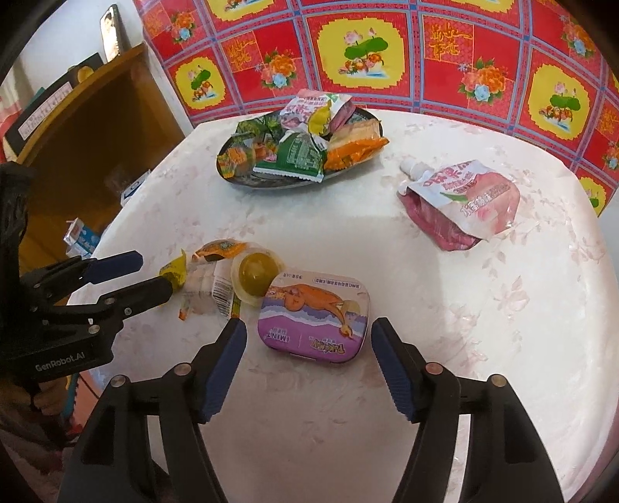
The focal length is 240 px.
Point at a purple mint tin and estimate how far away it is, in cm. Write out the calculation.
Location: (314, 317)
Opposite edges: (260, 306), (367, 325)
Apparent size = sqrt((367 - 260)^2 + (325 - 306)^2) = 109 px
Physical size: about 5.7 cm
Distance = focal length * physical size / apparent size = 240 * 5.7 / 109 = 12.6 cm
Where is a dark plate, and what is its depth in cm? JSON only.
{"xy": [231, 178], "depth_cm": 19.6}
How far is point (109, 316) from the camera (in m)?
0.094
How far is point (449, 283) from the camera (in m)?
0.132
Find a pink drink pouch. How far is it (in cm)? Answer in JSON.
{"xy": [462, 201], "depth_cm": 11.8}
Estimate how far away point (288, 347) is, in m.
0.117
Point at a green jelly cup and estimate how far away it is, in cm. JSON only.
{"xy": [257, 276], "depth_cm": 14.7}
